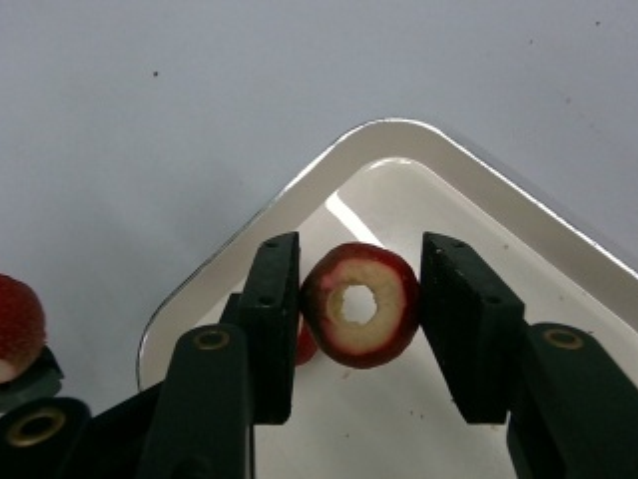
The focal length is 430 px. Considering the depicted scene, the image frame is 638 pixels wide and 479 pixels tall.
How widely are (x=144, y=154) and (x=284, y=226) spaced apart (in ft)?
0.30

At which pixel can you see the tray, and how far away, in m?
(603, 272), 0.141 m

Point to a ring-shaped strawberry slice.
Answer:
(361,304)

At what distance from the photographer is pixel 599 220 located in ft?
0.52

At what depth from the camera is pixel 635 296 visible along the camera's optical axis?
13.6cm

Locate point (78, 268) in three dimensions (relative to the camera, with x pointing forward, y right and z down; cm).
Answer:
(20.6, -11.4, 1.4)

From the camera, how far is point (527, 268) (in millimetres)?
157

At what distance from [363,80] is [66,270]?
16.8 cm

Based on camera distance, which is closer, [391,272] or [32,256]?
[391,272]

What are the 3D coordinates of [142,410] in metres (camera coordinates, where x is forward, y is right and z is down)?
(0.063, -0.026, 0.025)

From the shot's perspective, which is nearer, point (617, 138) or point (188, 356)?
point (188, 356)

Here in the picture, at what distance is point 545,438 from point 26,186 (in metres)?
0.26

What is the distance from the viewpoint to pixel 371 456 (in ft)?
0.49

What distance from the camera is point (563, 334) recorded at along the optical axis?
68 millimetres

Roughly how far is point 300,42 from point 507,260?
14.8cm

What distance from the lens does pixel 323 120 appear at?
0.663 feet

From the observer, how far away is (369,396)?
15.5 cm

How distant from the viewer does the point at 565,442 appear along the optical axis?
52mm

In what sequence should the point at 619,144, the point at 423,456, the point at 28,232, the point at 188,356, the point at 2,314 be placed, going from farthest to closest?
the point at 28,232 > the point at 619,144 > the point at 423,456 > the point at 2,314 > the point at 188,356
